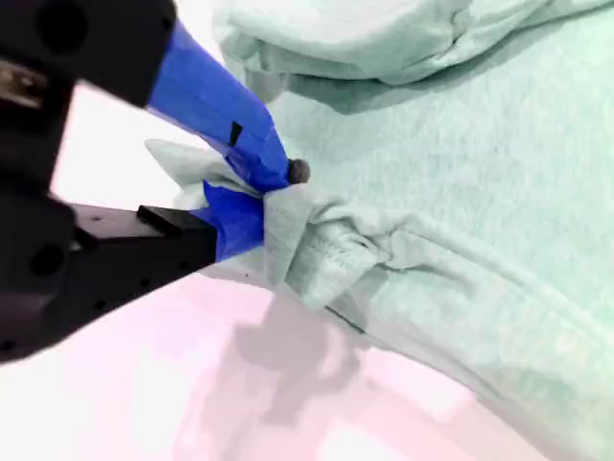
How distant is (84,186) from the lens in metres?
0.315
